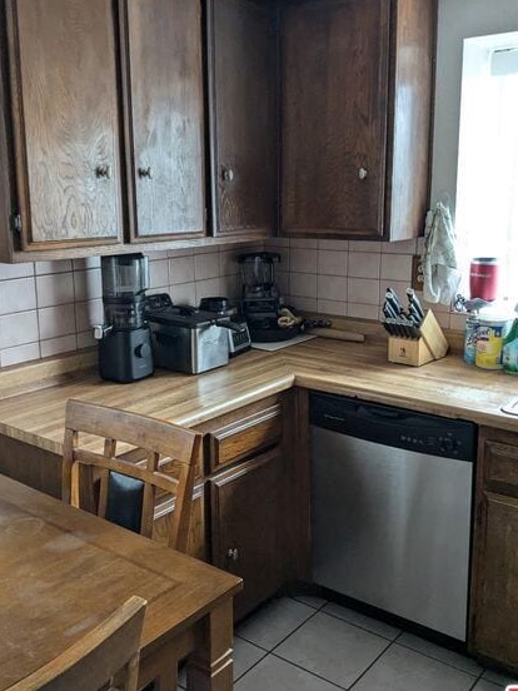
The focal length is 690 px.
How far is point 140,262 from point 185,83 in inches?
23.8

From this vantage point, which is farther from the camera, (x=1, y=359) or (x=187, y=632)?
(x=1, y=359)

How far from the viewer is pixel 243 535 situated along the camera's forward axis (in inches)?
89.7

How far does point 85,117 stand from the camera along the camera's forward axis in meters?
1.94

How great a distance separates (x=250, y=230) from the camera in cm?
257

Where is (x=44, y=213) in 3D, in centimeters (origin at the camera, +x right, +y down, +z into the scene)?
(-59, -36, 188)

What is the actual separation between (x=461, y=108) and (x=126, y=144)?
1.21 meters

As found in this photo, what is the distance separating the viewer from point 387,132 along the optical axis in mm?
2333

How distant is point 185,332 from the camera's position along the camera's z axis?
7.75 feet

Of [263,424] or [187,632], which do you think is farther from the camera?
[263,424]

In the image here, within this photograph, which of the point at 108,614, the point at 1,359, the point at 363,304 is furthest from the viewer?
the point at 363,304

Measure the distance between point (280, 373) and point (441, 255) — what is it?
0.74m

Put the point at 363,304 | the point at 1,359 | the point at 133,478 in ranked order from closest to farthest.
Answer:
the point at 133,478 < the point at 1,359 < the point at 363,304

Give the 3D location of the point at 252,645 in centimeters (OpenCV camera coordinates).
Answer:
(-2, 97, 231)

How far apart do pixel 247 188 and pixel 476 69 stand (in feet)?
3.06

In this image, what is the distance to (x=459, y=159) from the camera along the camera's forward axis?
2.49 meters

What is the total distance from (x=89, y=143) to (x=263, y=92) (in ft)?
2.77

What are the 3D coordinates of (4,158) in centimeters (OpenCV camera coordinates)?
(-67, -49, 179)

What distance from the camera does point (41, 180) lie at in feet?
6.09

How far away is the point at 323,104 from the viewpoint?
8.03ft

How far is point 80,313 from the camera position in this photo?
94.3 inches

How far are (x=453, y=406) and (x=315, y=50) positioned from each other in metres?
1.34

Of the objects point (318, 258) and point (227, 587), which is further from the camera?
point (318, 258)
